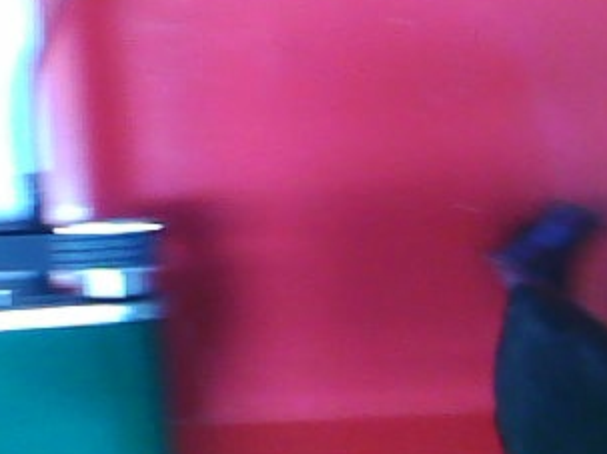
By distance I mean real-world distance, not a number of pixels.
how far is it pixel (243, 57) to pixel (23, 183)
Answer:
8.6 cm
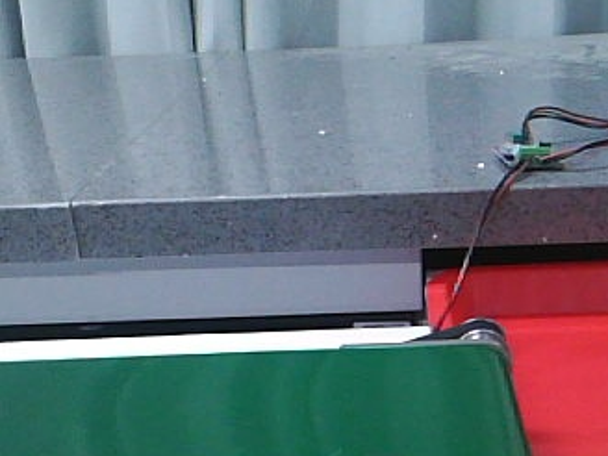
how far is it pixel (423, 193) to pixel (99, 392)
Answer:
24.4 cm
